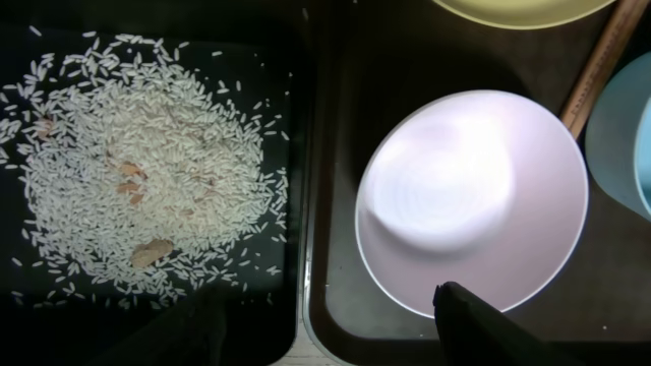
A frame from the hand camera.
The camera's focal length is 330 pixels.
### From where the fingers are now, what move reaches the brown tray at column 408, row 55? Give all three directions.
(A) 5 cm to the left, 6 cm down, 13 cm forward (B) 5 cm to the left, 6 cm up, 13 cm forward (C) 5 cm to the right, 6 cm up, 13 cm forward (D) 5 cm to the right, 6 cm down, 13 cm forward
(C) 5 cm to the right, 6 cm up, 13 cm forward

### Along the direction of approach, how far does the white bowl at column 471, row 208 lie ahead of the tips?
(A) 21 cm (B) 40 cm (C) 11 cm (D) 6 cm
(C) 11 cm

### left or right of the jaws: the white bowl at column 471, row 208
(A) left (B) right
(B) right

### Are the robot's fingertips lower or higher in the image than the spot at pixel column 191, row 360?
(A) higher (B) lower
(A) higher

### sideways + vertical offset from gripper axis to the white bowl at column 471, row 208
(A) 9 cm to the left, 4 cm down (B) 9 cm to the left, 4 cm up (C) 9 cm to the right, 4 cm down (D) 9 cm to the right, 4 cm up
(C) 9 cm to the right, 4 cm down

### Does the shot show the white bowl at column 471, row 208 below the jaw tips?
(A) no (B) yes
(A) no

